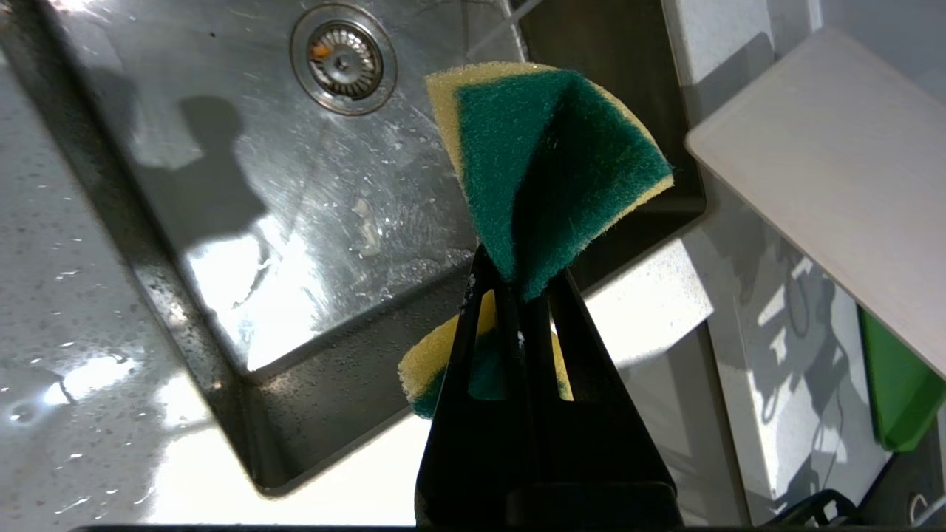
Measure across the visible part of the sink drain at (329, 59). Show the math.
Physical span ≈ 11.3 cm
Edge pixels: (291, 59), (395, 59)
Span in the image = 395 - 291 = 104 px
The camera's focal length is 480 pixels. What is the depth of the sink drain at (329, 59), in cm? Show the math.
Depth = focal length · physical span / span in the image = 480 · 11.3 / 104 = 52.2 cm
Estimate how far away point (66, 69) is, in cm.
39.4
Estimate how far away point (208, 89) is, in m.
0.46
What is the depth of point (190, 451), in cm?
26.9
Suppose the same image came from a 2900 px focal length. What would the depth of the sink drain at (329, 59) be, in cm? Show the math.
Depth = focal length · physical span / span in the image = 2900 · 11.3 / 104 = 315.1 cm
